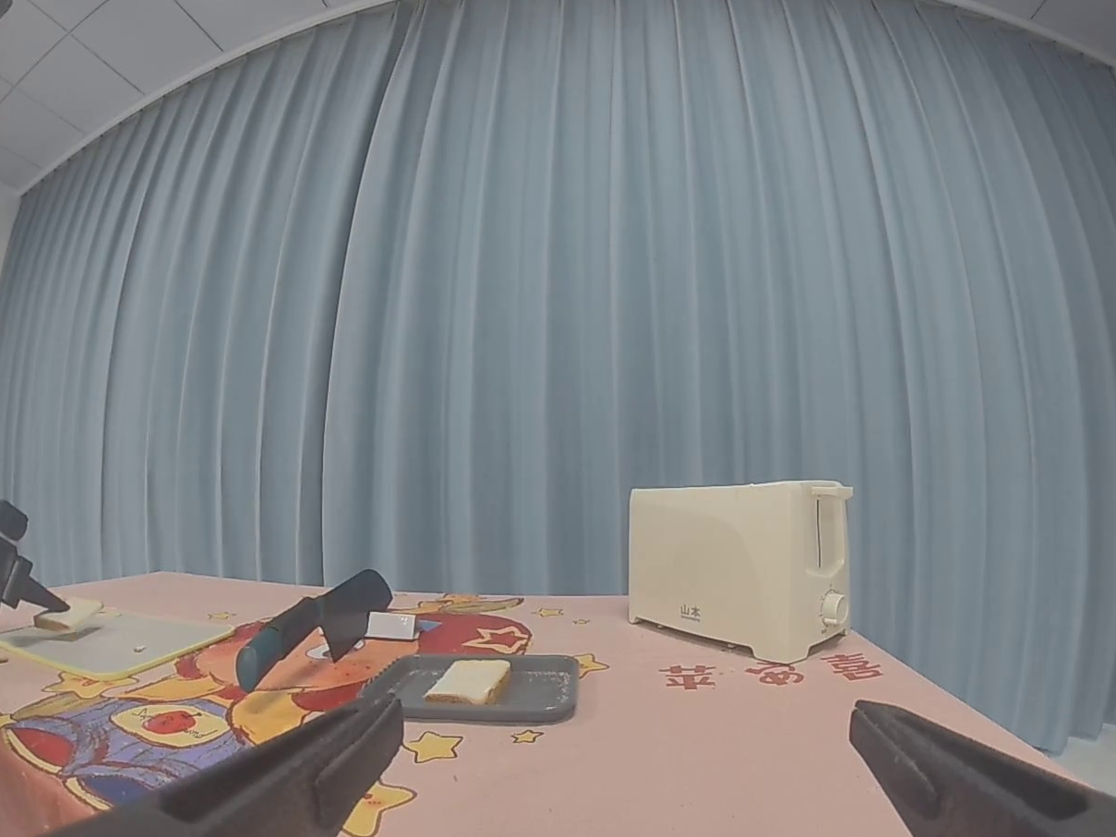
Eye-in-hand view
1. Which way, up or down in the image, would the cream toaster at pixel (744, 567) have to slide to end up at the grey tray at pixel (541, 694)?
Down.
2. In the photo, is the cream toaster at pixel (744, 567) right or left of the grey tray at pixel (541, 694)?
Right.
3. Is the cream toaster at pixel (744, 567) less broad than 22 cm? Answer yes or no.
Yes.
